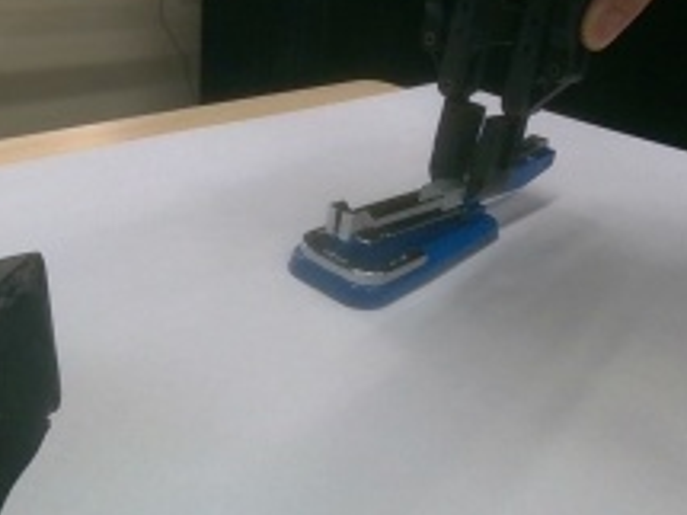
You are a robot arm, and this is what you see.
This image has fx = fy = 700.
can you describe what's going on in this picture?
a black gripper is holding a blue and silver stapler over a white surface. a fingertip shows at the top right, and another dark piece pokes in at the left edge. behind it there's a light wooden edge and a dark background.

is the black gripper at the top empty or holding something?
holding something

Work out how far the point at (314, 43) is from the camera's viewpoint. In centimetres, please. Number only.
126.1

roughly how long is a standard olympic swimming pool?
an olympic pool is 50 metres long.

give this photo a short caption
black gripper grasping a blue stapler

